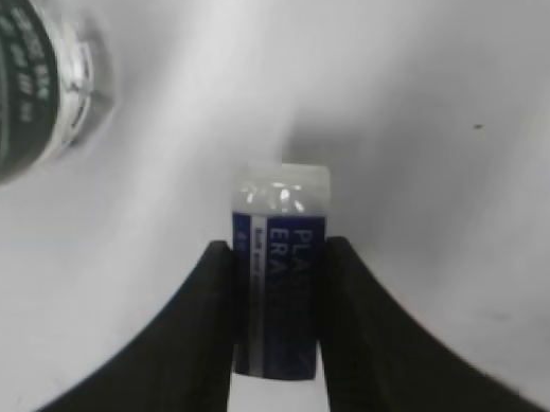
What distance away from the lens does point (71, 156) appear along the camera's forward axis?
0.484ft

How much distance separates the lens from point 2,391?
183 mm

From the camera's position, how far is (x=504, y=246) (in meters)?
0.147

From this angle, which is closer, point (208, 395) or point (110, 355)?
point (208, 395)

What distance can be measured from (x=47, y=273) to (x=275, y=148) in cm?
8.2

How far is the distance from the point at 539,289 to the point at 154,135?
11.8cm

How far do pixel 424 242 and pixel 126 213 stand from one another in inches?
3.39

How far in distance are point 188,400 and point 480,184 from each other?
0.105 m

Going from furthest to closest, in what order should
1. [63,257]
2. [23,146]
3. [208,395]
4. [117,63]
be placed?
[63,257] > [117,63] > [23,146] > [208,395]

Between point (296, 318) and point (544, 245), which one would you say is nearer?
point (296, 318)

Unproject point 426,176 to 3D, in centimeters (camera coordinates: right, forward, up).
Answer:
(4.1, 14.1, 0.8)

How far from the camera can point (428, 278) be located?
15.3cm

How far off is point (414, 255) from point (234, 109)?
66 mm

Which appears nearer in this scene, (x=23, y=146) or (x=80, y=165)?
(x=23, y=146)

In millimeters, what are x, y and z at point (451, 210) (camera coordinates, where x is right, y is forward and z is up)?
(49, 144, -1)

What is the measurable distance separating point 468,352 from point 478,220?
4.4 cm

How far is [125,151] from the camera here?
0.478ft

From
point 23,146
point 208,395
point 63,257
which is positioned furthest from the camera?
point 63,257

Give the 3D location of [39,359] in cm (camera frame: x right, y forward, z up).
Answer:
(-7.7, 17.6, -5.0)

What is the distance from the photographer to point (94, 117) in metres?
0.142

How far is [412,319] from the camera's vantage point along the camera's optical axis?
0.283 ft

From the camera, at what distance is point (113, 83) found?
13.8cm

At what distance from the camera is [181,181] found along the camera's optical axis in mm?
148
